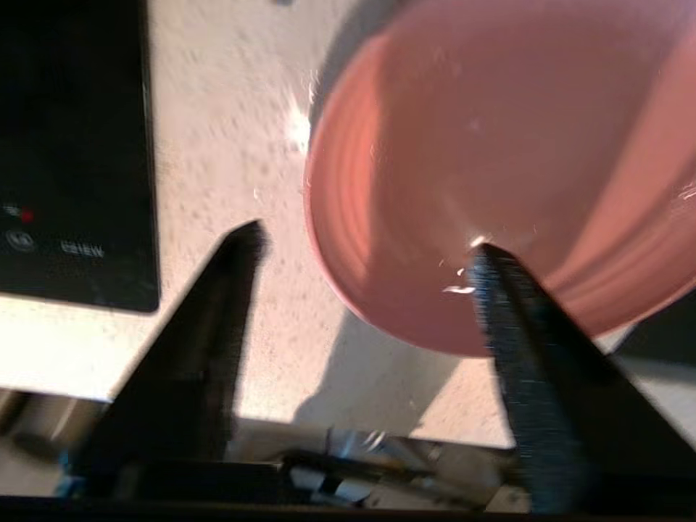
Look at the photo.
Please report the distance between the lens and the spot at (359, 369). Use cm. about 32.3 cm
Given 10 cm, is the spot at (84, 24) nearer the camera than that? nope
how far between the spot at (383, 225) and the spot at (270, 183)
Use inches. about 2.4 in
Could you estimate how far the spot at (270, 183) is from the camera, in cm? about 23.5 cm
